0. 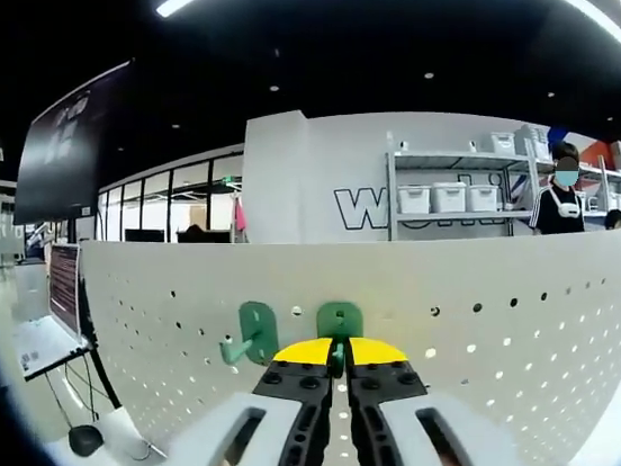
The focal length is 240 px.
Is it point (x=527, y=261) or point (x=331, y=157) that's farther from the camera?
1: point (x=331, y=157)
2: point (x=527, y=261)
1: point (x=331, y=157)
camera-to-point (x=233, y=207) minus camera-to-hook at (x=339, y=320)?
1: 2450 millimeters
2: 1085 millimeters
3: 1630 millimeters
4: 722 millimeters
1: 2450 millimeters
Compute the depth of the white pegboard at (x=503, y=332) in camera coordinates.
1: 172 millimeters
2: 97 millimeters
2: 97 millimeters
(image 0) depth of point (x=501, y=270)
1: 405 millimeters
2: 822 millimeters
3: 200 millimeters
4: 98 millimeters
4: 98 millimeters
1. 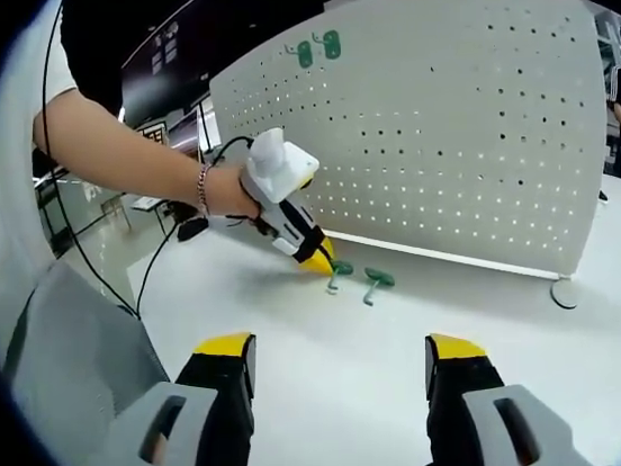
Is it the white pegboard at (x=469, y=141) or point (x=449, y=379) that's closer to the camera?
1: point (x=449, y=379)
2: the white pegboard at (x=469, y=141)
1: point (x=449, y=379)
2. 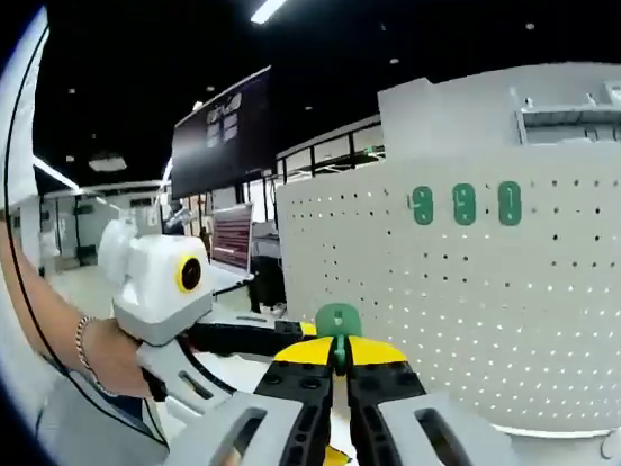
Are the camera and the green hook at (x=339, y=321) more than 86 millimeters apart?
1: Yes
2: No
1: Yes
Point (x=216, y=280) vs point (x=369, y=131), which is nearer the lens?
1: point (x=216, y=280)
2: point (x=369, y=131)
1: point (x=216, y=280)
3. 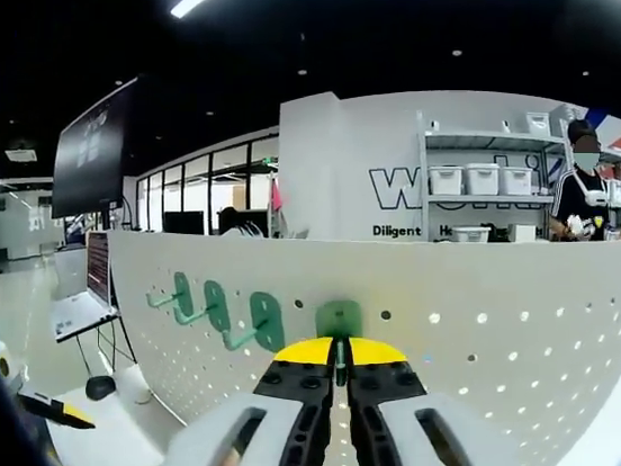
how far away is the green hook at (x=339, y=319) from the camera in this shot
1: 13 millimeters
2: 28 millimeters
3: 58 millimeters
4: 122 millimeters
4: 122 millimeters
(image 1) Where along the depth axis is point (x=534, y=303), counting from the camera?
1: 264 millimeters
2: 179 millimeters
2: 179 millimeters
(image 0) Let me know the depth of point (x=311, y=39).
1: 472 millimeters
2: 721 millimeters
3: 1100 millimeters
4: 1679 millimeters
4: 1679 millimeters
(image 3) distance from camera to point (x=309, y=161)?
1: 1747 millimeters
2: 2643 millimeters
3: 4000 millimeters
2: 2643 millimeters
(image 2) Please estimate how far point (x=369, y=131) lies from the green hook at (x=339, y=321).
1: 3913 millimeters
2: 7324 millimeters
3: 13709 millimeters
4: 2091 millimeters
1: 3913 millimeters
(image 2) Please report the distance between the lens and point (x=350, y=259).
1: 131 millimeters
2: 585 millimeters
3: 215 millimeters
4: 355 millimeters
4: 355 millimeters
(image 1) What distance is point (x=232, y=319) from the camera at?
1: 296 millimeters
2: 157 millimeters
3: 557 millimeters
1: 296 millimeters
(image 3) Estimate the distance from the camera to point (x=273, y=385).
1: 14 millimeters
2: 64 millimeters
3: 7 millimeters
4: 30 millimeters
2: 64 millimeters
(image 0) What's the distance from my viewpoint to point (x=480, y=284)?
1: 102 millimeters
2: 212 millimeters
1: 102 millimeters
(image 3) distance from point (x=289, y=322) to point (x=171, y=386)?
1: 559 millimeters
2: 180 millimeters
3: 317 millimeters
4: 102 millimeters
3: 317 millimeters
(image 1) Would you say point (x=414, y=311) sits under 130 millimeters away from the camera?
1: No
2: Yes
1: No
